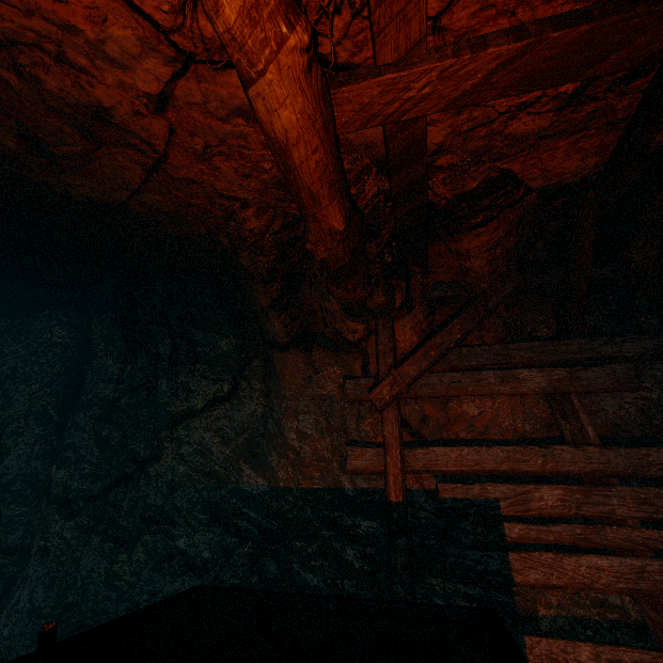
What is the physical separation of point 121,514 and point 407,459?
3.53 meters

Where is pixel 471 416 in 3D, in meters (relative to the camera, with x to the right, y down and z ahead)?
(1.45, 0.89, 3.54)

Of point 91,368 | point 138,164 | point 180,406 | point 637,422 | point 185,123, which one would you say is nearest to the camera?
point 185,123

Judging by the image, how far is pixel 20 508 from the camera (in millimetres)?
4318

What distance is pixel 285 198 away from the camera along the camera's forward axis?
3268 millimetres

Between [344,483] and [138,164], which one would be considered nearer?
[138,164]

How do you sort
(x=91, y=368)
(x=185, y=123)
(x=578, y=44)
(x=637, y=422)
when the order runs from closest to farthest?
1. (x=578, y=44)
2. (x=185, y=123)
3. (x=637, y=422)
4. (x=91, y=368)

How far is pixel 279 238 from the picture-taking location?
11.6 ft

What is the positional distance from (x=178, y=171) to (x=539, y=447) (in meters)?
3.94

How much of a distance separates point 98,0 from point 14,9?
519 millimetres

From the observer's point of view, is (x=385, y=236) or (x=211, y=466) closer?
(x=385, y=236)

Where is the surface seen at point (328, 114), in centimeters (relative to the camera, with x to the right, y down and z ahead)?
(-2, -118, 186)

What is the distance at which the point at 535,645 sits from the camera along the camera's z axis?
248 centimetres

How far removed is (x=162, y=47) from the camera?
2.16m

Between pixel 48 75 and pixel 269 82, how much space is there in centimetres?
192

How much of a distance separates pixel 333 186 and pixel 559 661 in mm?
3631

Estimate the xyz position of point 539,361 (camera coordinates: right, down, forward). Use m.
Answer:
(2.00, 0.29, 3.28)

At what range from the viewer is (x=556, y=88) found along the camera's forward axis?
2.23 metres

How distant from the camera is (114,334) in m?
5.16

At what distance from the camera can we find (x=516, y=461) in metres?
2.98

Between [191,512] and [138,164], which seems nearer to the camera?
[138,164]

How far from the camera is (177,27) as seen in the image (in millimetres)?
2069

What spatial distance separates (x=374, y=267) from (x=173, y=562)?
3995mm
